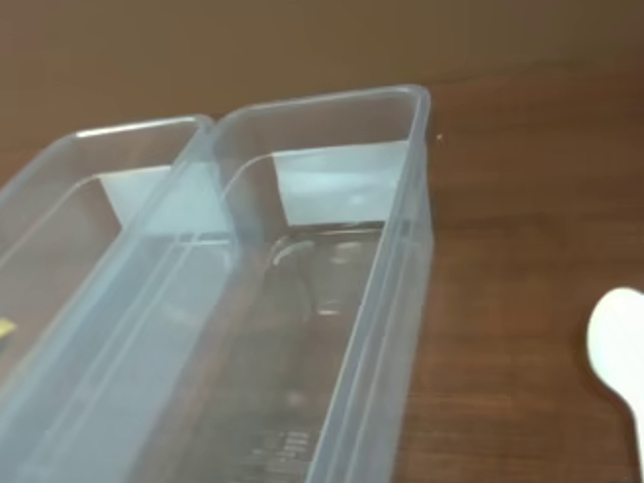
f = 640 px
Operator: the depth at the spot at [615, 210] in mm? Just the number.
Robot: 395
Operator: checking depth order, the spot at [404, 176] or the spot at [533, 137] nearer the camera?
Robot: spot at [404, 176]
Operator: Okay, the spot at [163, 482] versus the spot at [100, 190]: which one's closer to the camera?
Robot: spot at [163, 482]
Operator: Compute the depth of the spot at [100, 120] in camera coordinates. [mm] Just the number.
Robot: 707
